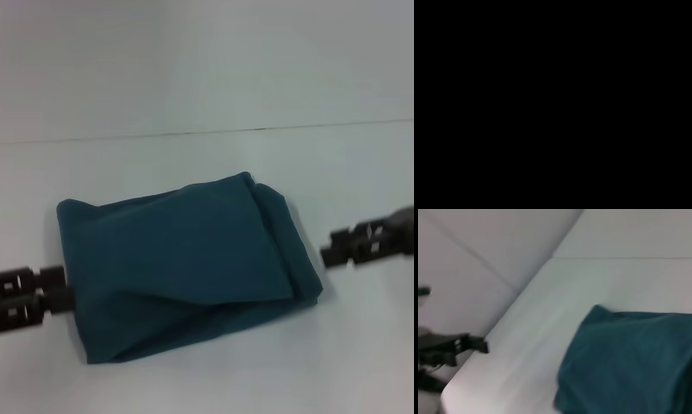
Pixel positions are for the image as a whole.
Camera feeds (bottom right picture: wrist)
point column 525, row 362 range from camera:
0.62 metres
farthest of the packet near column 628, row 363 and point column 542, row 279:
Point column 542, row 279
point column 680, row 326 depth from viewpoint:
0.40 metres
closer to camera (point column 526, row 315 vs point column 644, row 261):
Point column 644, row 261
